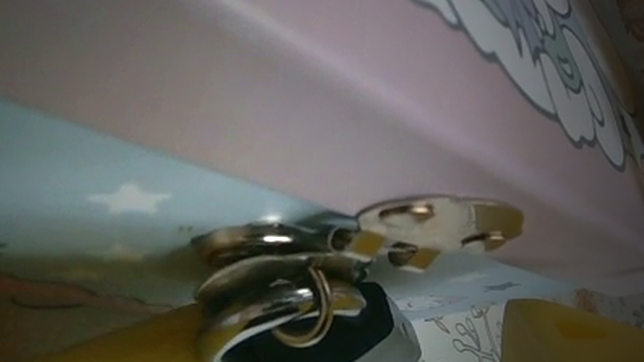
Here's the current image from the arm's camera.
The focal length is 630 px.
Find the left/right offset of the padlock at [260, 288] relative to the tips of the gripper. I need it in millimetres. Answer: 14 mm left
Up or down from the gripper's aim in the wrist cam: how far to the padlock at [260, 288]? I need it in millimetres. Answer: 16 mm up
